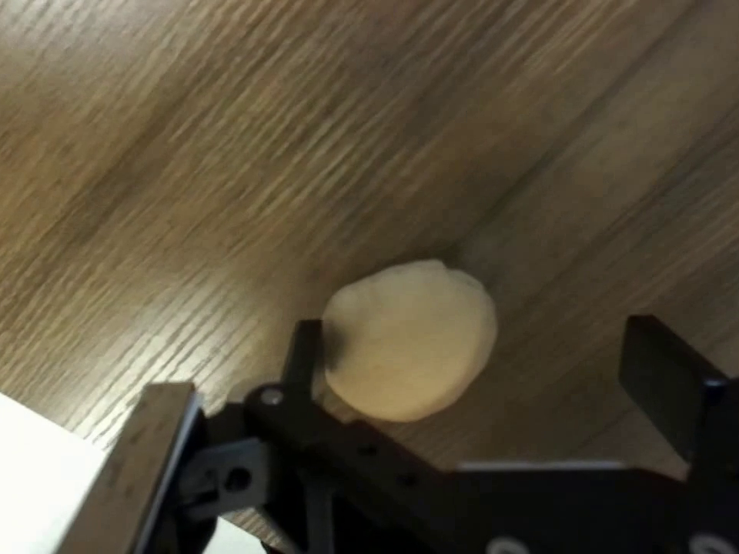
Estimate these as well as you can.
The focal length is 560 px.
Q1. The tan plushie width?
1: 5.2 centimeters
2: 3.2 centimeters
3: 8.6 centimeters
4: 1.9 centimeters
A1. 1: 5.2 centimeters

Q2. what is distance between the tan plushie seen at column 409, row 338 and the wood-grain table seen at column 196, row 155
1: 2.4 centimeters
2: 4.3 centimeters
3: 7.7 centimeters
4: 13.7 centimeters
A2. 3: 7.7 centimeters

